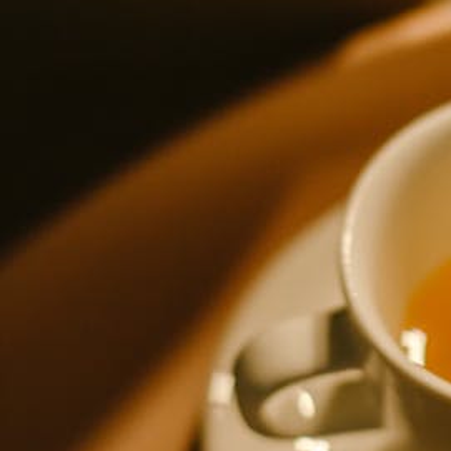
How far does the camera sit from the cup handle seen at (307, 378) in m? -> Looks like 0.430m.
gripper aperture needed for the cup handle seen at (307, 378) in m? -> The cup handle seen at (307, 378): about 0.031m.
